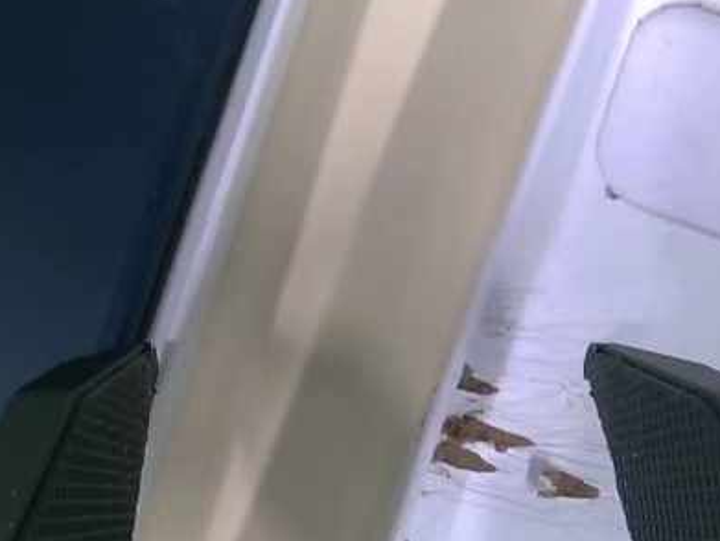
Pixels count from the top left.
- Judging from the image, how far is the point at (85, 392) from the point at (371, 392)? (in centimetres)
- about 6.2 centimetres
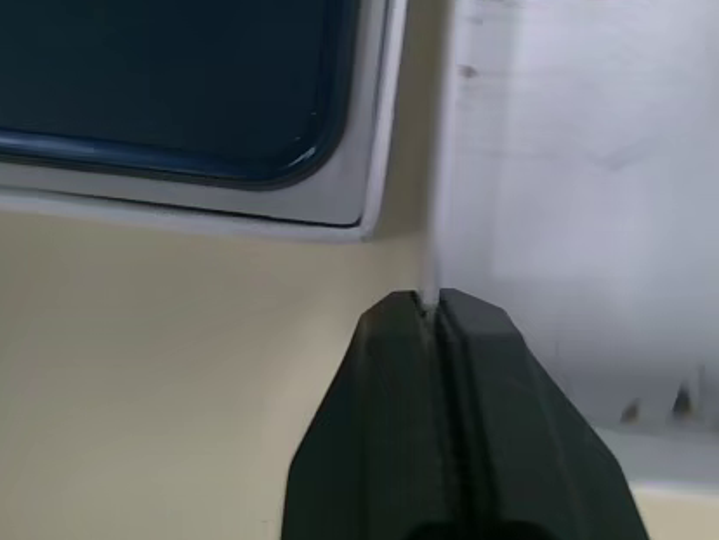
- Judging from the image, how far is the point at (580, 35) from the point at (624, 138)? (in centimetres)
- about 1.9 centimetres
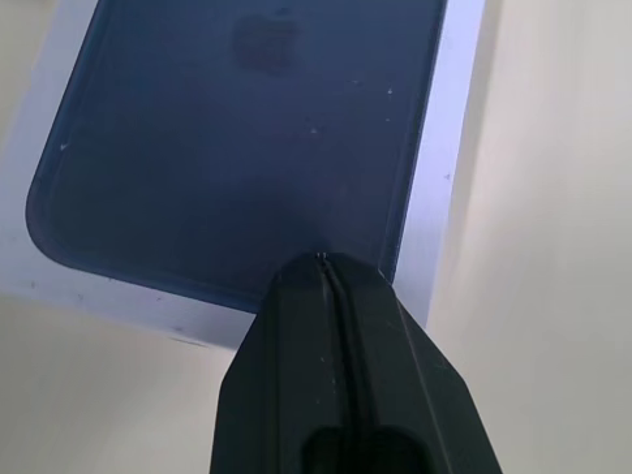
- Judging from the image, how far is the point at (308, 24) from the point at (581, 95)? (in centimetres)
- about 8.7 centimetres
